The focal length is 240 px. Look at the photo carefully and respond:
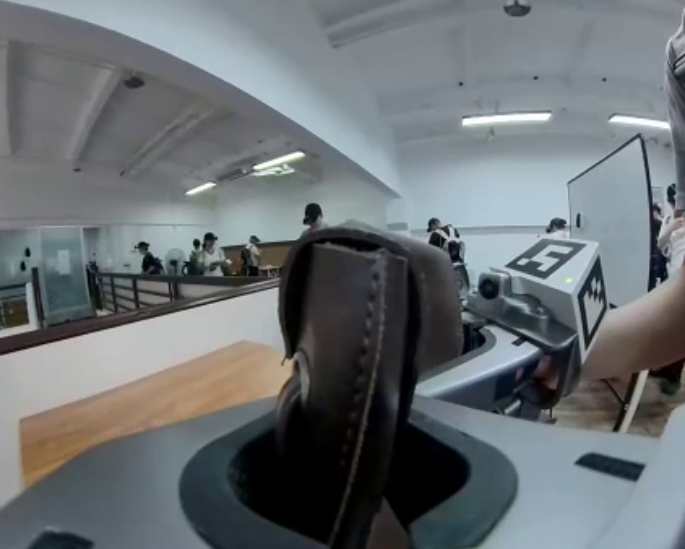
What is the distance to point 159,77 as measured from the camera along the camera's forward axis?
870mm

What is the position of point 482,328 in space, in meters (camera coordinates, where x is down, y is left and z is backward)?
(0.042, -0.107, -0.171)

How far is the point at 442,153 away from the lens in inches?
156.42

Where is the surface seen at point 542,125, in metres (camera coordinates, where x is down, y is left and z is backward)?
(-2.431, -3.341, -3.002)

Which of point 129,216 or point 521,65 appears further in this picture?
point 129,216

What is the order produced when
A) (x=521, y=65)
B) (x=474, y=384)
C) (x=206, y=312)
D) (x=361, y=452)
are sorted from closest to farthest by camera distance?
(x=361, y=452), (x=474, y=384), (x=206, y=312), (x=521, y=65)

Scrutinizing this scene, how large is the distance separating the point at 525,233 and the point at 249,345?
452.6 centimetres

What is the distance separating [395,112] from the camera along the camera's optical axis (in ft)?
11.005

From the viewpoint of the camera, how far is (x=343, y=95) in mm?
2372

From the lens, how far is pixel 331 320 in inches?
2.69

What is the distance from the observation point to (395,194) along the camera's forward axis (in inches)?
163.66

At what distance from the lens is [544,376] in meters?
0.146

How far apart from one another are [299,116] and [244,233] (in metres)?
4.744

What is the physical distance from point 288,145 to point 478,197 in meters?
3.638

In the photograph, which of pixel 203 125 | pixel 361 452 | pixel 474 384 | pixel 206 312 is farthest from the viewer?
pixel 203 125

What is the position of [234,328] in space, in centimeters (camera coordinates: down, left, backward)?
(28.3, 55.3, -118.5)

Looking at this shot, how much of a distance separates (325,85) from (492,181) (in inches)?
128.59

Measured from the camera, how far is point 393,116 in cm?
339.9

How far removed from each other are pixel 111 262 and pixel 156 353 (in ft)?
19.141

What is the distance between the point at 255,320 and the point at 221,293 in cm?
25.3

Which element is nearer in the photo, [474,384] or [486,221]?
[474,384]

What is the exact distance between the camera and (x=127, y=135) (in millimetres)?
3262

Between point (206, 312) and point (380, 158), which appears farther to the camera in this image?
point (380, 158)
